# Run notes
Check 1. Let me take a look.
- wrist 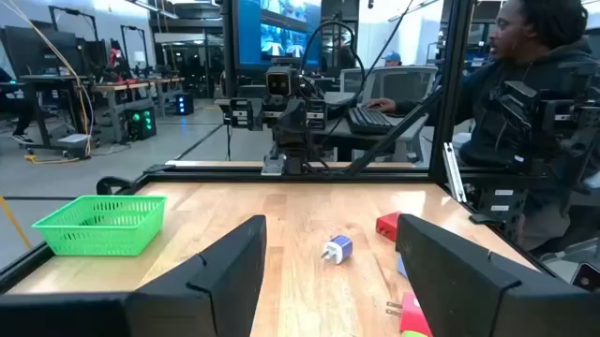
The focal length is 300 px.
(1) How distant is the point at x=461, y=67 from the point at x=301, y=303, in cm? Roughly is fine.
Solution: 61
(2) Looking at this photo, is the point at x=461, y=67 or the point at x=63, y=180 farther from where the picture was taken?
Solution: point at x=63, y=180
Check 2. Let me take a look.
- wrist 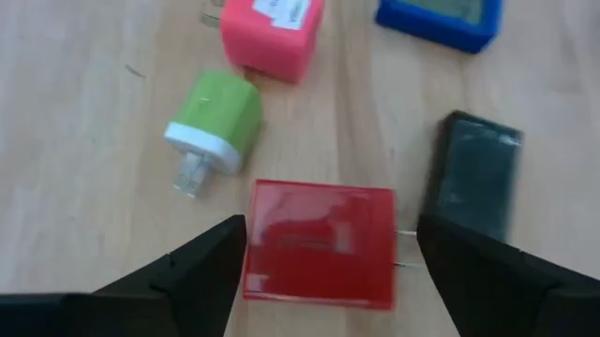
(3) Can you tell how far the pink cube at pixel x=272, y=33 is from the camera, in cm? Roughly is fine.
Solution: 13
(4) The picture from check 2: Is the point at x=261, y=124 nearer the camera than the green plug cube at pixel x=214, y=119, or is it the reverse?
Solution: green plug cube at pixel x=214, y=119
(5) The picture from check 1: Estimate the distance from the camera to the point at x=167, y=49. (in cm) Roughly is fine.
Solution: 503
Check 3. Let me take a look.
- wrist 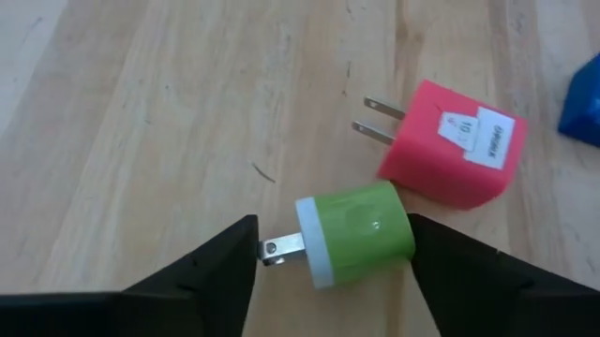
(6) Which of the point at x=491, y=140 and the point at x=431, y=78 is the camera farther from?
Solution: point at x=431, y=78
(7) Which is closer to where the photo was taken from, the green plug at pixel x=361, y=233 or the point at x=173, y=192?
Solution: green plug at pixel x=361, y=233
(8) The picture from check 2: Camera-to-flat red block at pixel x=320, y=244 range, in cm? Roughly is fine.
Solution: 12
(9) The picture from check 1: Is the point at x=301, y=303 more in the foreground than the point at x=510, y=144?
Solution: Yes.
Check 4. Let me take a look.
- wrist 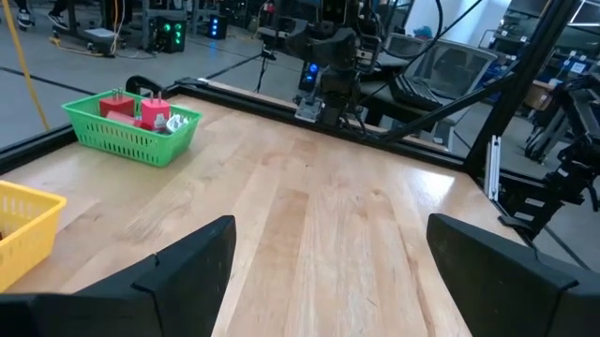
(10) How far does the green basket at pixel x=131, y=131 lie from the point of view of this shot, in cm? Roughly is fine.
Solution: 41
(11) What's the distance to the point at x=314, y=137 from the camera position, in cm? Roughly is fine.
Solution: 69
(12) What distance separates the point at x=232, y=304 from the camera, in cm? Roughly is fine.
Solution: 28
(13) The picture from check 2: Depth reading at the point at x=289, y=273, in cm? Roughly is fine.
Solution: 11
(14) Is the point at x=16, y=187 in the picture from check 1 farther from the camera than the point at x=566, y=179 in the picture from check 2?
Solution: Yes.
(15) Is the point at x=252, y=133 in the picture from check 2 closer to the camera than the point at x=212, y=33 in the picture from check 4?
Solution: Yes.
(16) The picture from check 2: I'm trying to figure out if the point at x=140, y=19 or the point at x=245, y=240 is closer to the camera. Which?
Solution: point at x=245, y=240
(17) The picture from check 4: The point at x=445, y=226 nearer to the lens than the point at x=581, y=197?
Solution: Yes.
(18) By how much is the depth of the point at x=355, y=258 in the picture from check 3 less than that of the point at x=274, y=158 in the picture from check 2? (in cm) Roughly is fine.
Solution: 5
